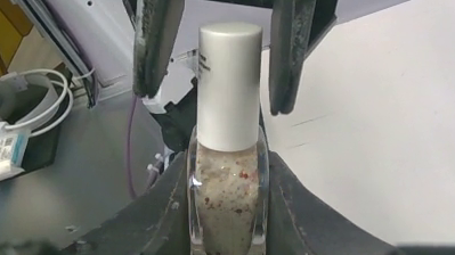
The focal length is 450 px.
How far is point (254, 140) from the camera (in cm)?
11.2
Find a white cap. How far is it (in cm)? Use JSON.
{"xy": [228, 87], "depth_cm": 10.5}
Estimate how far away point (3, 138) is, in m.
0.790
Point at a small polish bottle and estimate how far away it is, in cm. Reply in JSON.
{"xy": [228, 149], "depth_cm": 10.9}
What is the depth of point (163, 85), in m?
0.536
